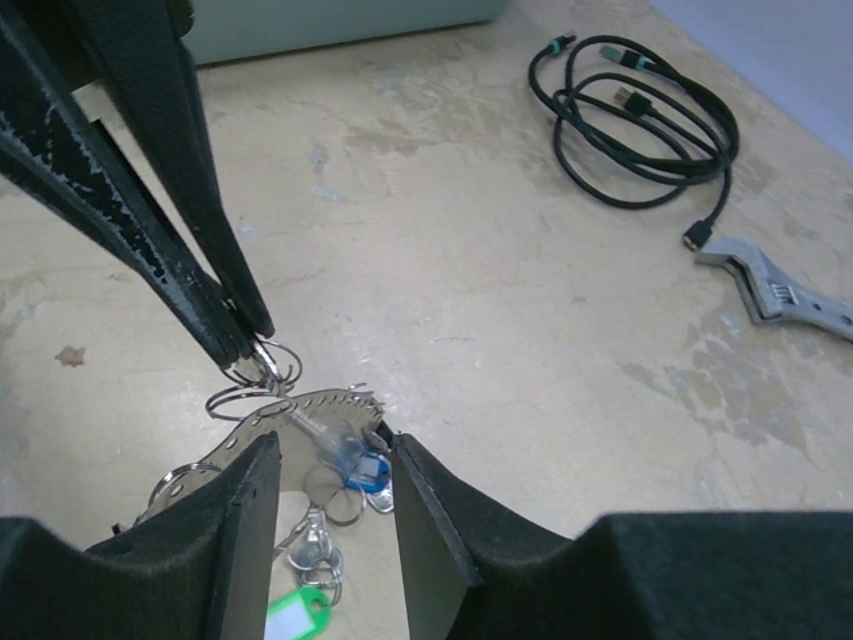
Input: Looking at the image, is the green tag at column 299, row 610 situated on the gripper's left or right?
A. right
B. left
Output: B. left
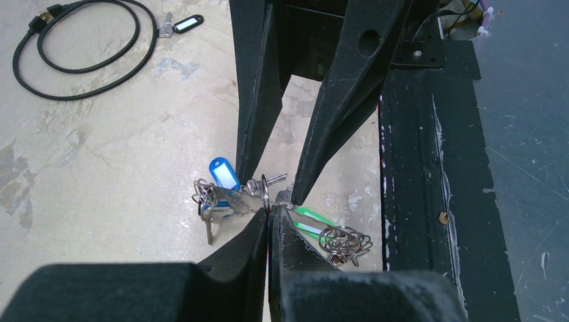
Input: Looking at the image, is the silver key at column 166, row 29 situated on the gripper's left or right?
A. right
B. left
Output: B. left
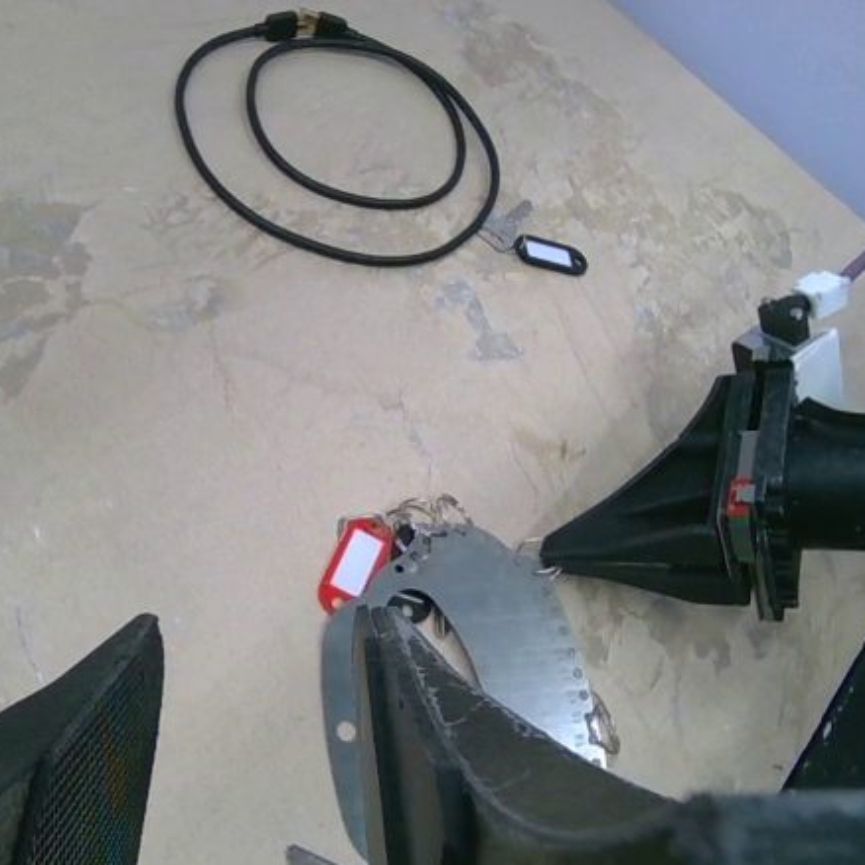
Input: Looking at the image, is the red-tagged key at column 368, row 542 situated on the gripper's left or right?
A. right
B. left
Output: A. right
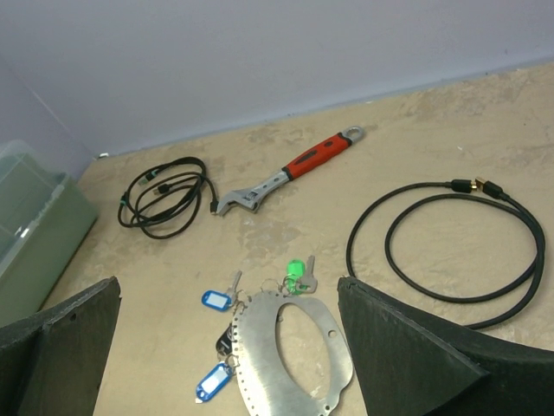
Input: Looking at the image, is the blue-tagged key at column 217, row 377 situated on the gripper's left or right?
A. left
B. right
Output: A. left
